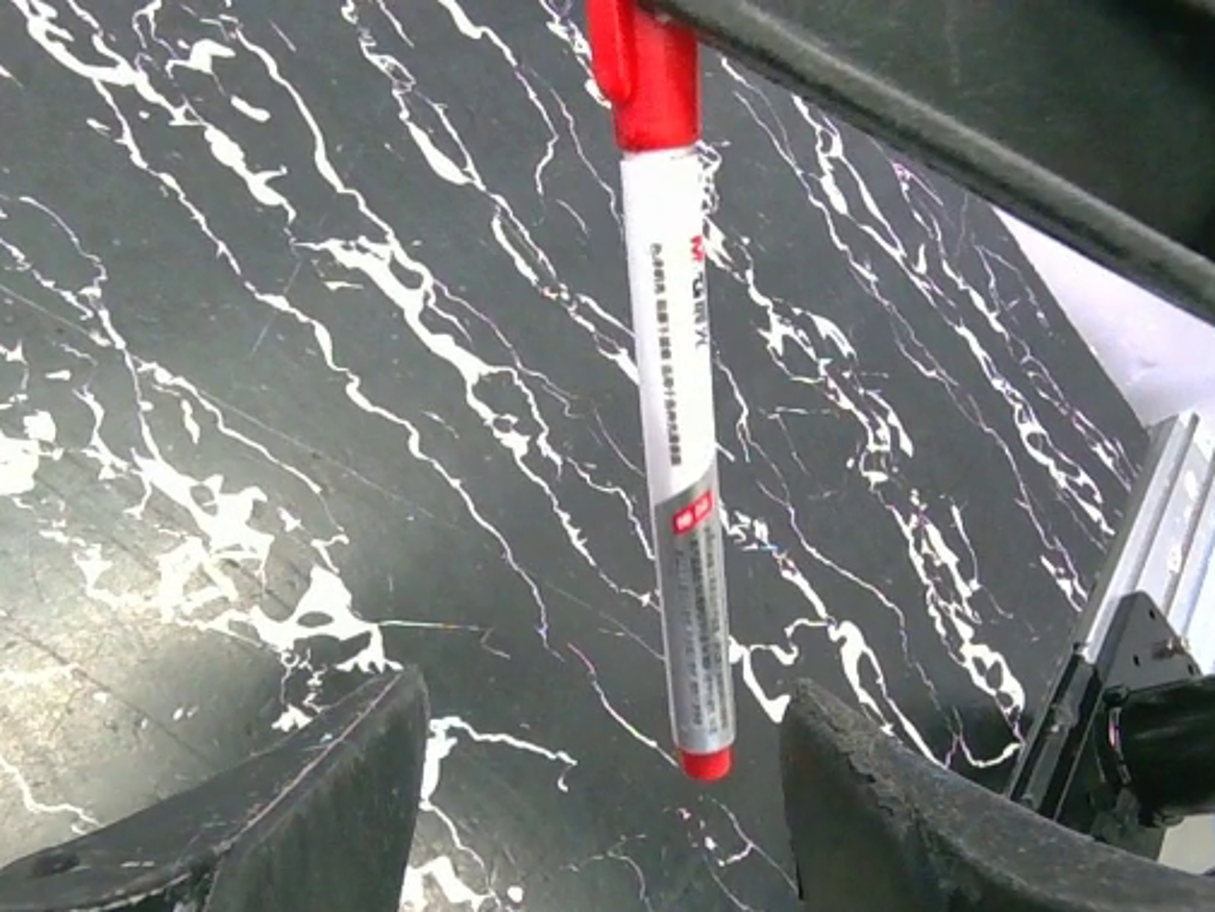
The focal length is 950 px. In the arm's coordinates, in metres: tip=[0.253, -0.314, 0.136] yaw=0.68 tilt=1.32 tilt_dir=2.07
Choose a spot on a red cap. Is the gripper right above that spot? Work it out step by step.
Red cap: pixel (643, 54)
Where the gripper would land: (331, 808)
Gap right in the picture ≈ -0.035 m (measured in the arm's xy plane; from this camera angle, the point appears right of the landing spot)
Gap up in the picture ≈ 0.057 m
Picture right, in the arm's axes = (cos(yaw), sin(yaw)) = (cos(0.68), sin(0.68)) = (0.778, 0.629)
Picture up, in the arm's axes = (-sin(yaw), cos(yaw)) = (-0.629, 0.778)
Move = gap right * picture right + gap up * picture up = -0.035 * (0.778, 0.629) + 0.057 * (-0.629, 0.778) = (-0.063, 0.022) m
Target = tip + move = (0.253, -0.314) + (-0.063, 0.022) = (0.190, -0.292) m
Distance to move = sqrt((-0.063)^2 + 0.022^2) = 0.067 m
Lined up (within 0.02 m)? 0.067 >= 0.02, so no
